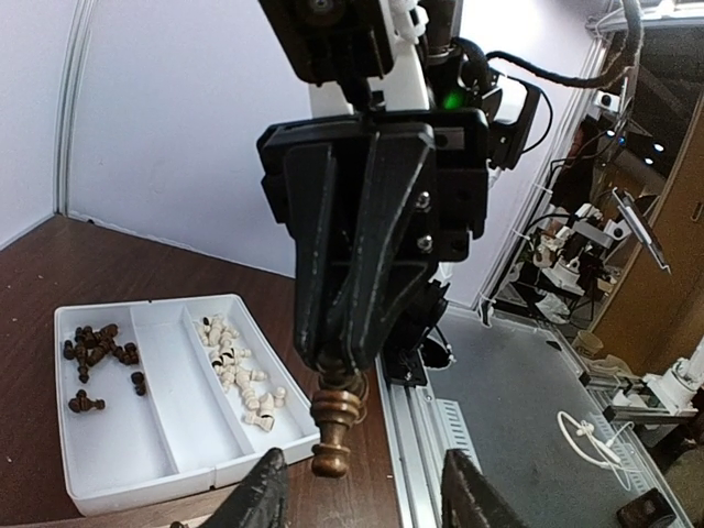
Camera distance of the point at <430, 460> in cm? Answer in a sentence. Relative to the camera, the point at <430, 460> sits at a depth of 42.6 cm.
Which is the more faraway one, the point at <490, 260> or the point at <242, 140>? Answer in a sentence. Of the point at <490, 260> and the point at <242, 140>, the more distant from the viewpoint is the point at <490, 260>.
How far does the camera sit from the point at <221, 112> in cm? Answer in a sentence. The point at <221, 112> lies at roughly 62.3 cm from the camera.
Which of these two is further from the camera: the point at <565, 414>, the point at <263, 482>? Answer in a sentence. Comparing how far the point at <565, 414> and the point at <263, 482> are from the camera, the farther is the point at <565, 414>.
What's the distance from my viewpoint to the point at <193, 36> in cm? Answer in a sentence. The range from the camera to the point at <193, 36> is 54.7 cm.
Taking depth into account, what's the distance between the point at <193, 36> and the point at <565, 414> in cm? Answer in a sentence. The distance from the point at <193, 36> to the point at <565, 414> is 99.6 cm.
